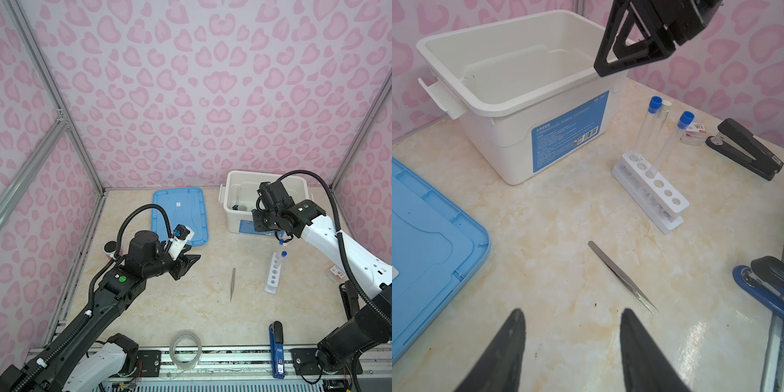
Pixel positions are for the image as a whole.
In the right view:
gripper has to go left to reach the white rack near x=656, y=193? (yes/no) No.
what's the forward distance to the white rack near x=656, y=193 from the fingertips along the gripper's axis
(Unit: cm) 27.0 cm.
